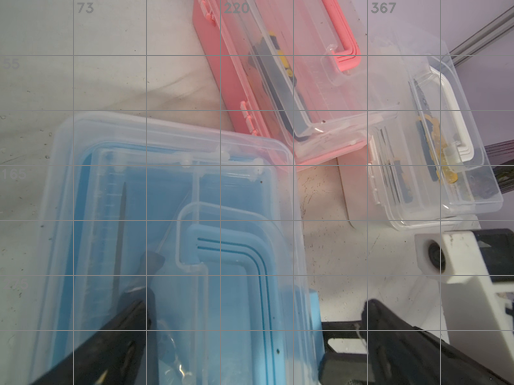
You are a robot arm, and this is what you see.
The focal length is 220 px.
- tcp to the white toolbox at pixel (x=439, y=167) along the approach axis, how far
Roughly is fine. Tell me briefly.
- 20 centimeters in the pointing direction.
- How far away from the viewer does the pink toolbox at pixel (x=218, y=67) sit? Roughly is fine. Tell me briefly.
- It's roughly 27 centimeters from the lens.
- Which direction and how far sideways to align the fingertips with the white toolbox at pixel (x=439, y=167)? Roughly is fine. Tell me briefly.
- Looks like 24 centimeters right.
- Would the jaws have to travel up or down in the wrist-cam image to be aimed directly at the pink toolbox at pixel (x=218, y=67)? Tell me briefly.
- The gripper should go up.
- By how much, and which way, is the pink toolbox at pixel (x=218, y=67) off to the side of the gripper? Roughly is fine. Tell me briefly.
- Just about 5 centimeters left.
